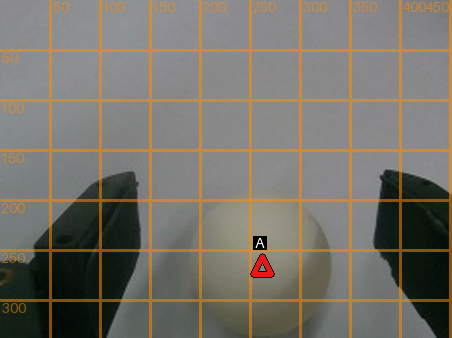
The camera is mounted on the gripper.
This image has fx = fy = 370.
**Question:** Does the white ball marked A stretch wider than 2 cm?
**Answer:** yes

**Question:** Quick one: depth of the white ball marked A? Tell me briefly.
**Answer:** Looks like 9.4 cm.

